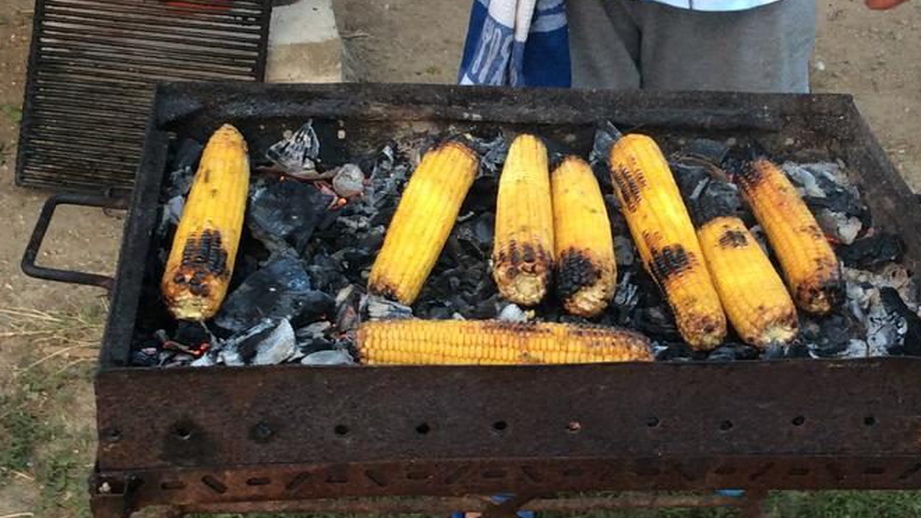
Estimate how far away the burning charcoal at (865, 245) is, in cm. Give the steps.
Edge pixels: (836, 249), (902, 249)
Physical span ≈ 10.7 cm
Span in the image = 902 - 836 = 66 px
Focal length ≈ 1280 px
Distance = focal length * physical span / span in the image = 1280 * 10.7 / 66 = 207.5 cm
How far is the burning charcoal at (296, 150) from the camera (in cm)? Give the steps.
Edge pixels: (306, 122), (306, 180)
Physical span ≈ 10.0 cm
Span in the image = 180 - 122 = 58 px
Distance = focal length * physical span / span in the image = 1280 * 10.0 / 58 = 220.7 cm
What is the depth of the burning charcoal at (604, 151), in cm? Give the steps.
Edge pixels: (612, 124), (595, 172)
Physical span ≈ 9.1 cm
Span in the image = sqrt((612 - 595)^2 + (172 - 124)^2) = 51 px
Distance = focal length * physical span / span in the image = 1280 * 9.1 / 51 = 228.4 cm
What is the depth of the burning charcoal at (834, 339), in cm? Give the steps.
Edge pixels: (802, 337), (865, 337)
Physical span ≈ 9.5 cm
Span in the image = 865 - 802 = 63 px
Distance = focal length * physical span / span in the image = 1280 * 9.5 / 63 = 193.0 cm
